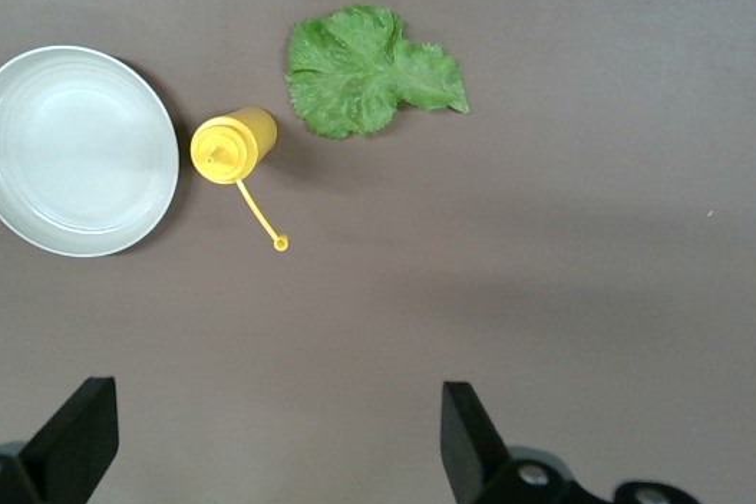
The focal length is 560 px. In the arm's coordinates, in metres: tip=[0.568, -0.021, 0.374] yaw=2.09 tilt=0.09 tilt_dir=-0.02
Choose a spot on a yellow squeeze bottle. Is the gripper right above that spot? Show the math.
Yellow squeeze bottle: pixel (233, 142)
Spot straight below the gripper: (323, 178)
Gap right in the image ≈ -0.055 m
Gap up in the image ≈ 0.050 m
Image right, in the arm's axes = (cos(yaw), sin(yaw)) = (cos(2.09), sin(2.09)) = (-0.496, 0.868)
Image up, in the arm's axes = (-sin(yaw), cos(yaw)) = (-0.868, -0.496)
Move = gap right × image right + gap up × image up = -0.055 × (-0.496, 0.868) + 0.050 × (-0.868, -0.496) = (-0.016, -0.073) m
Target = tip + move = (0.568, -0.021) + (-0.016, -0.073) = (0.552, -0.094) m
Distance to move = √((-0.016)² + (-0.073)²) = 0.075 m
Lined up (within 0.02 m)? 0.075 ≥ 0.02, so no
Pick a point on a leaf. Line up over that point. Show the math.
Leaf: pixel (353, 66)
Spot straight below the gripper: (323, 178)
Gap right in the image ≈ 0.030 m
Gap up in the image ≈ 0.104 m
Image right, in the arm's axes = (cos(yaw), sin(yaw)) = (cos(2.09), sin(2.09)) = (-0.496, 0.868)
Image up, in the arm's axes = (-sin(yaw), cos(yaw)) = (-0.868, -0.496)
Move = gap right × image right + gap up × image up = 0.030 × (-0.496, 0.868) + 0.104 × (-0.868, -0.496) = (-0.105, -0.026) m
Target = tip + move = (0.568, -0.021) + (-0.105, -0.026) = (0.463, -0.047) m
Distance to move = √((-0.105)² + (-0.026)²) = 0.108 m
Lined up already (within 0.02 m)? 0.108 ≥ 0.02, so no
